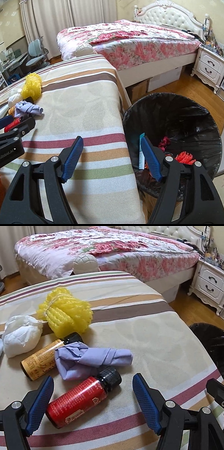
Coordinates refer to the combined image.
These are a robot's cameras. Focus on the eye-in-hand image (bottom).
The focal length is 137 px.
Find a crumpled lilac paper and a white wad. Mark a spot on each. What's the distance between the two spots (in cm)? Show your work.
Crumpled lilac paper: at (91, 359), depth ≈ 12.1 cm
White wad: at (21, 335), depth ≈ 13.6 cm
Difference across the image ≈ 8.0 cm
Depth difference = 13.6 - 12.1 = 1.5 cm
Straight-line distance = √(difference across the image² + depth difference²) = √(8.0² + 1.5²) = 8.1 cm
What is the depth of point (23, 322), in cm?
14.9
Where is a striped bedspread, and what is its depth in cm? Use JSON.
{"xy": [135, 331], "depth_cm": 17.3}
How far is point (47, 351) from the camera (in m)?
0.13
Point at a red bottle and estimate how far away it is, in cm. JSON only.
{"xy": [83, 401], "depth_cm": 9.9}
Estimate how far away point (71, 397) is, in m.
0.10
